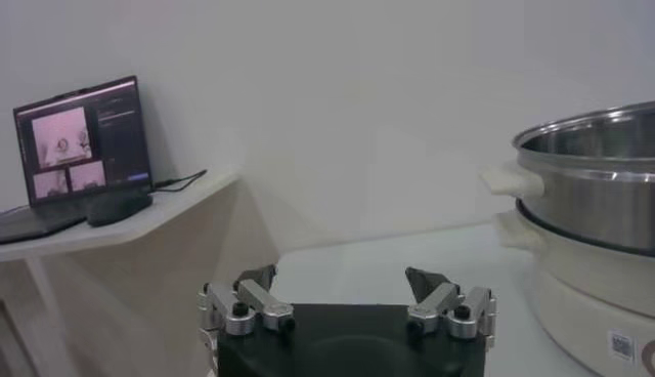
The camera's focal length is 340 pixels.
Q: I want to know how far the point at (117, 78) is from the camera. A rough figure will do.
A: Approximately 749 millimeters.
Q: What's the range from the camera to the point at (526, 210)? A rough figure will do.
A: Approximately 358 millimeters.
Q: How far does the point at (382, 73) lie from the point of view of this shot? A rough figure will do.
A: Approximately 659 millimeters.
Q: Need the closer of the point at (258, 144) and the point at (16, 328) to the camera.
A: The point at (258, 144).
Q: Looking at this photo, what's the depth of the point at (328, 219)? A rough figure will do.
A: Approximately 751 millimeters.
